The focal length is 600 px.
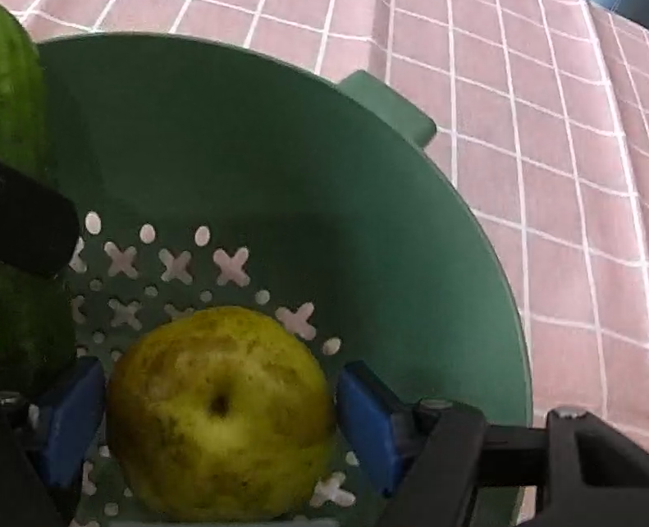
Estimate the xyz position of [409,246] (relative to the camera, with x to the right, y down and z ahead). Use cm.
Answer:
(2.6, -0.5, 18.7)

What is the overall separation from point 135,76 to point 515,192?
19.8 centimetres

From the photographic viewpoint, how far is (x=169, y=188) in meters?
0.215

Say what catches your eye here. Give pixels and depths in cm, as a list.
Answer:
- green colander [437, 238]: 17.8 cm
- yellow-green pear [219, 415]: 12.3 cm

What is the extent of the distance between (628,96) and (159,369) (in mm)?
383

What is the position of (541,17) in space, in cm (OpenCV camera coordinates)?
(16.2, -17.1, 39.9)

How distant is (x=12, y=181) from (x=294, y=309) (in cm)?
13.8

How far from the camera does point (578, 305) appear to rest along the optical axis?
0.274m

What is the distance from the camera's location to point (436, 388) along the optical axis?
0.179 metres

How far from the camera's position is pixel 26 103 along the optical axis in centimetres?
12.8

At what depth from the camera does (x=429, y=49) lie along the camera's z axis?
1.114 ft

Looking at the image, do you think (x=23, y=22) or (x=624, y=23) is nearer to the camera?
(x=23, y=22)

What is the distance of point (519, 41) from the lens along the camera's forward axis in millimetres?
373

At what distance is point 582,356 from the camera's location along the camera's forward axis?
260 mm

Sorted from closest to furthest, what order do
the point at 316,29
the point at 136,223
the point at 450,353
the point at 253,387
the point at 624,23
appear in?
the point at 253,387 < the point at 450,353 < the point at 136,223 < the point at 316,29 < the point at 624,23

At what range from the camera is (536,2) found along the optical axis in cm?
40.9

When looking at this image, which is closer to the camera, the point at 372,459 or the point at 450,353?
the point at 372,459

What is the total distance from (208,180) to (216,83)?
0.125 feet
